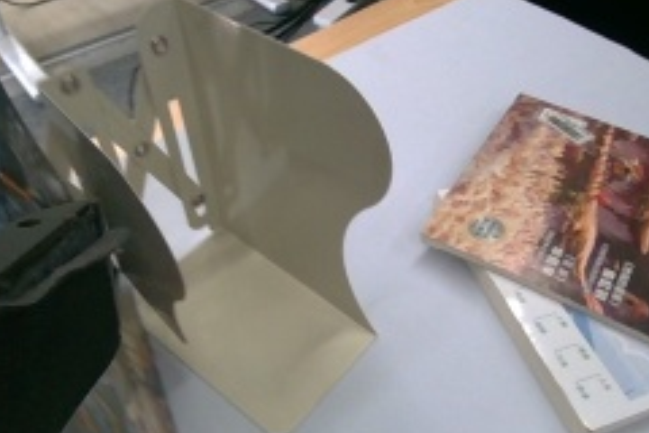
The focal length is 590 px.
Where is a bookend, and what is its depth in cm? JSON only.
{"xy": [252, 217], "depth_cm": 36.6}
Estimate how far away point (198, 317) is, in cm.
35.8
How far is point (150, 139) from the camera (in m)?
0.322
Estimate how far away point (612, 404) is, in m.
0.312
